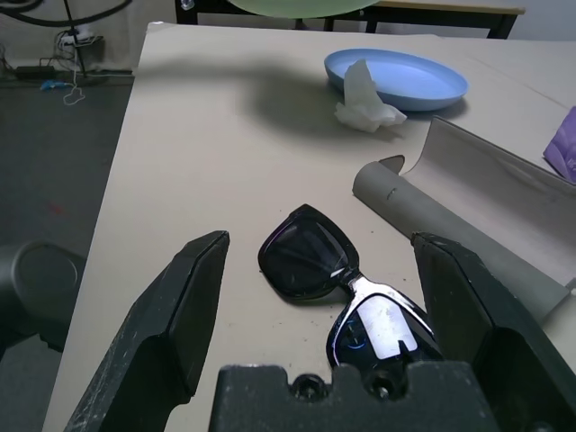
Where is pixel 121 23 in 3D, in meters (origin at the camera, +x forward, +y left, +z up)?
(2.075, 0.972, 1.142)

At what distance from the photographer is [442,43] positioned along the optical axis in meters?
0.706

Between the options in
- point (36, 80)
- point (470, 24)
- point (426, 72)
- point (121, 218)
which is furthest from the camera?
point (36, 80)

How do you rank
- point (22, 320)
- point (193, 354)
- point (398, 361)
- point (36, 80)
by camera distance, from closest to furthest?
point (193, 354)
point (398, 361)
point (22, 320)
point (36, 80)

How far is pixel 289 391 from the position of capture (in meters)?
0.059

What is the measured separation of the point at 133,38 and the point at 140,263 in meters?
2.389

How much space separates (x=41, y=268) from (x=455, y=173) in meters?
0.384

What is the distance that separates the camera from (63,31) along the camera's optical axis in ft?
6.667

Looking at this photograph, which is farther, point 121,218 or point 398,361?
point 121,218

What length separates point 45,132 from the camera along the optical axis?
5.555 feet

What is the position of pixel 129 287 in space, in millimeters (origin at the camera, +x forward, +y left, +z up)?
(190, 84, -39)

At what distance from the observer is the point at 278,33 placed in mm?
637

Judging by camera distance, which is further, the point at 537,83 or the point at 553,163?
the point at 537,83

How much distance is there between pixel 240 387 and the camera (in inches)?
2.34

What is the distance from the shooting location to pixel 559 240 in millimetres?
243

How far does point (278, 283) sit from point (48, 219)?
1347mm

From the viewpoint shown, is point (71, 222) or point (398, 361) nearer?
point (398, 361)

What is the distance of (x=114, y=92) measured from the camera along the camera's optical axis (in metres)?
2.124

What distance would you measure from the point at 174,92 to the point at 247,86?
0.088 m

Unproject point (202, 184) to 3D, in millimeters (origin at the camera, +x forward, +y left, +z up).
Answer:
(270, 62, 24)

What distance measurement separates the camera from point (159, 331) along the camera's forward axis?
0.246 feet

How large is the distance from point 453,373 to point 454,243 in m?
0.054

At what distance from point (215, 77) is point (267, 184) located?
231 mm
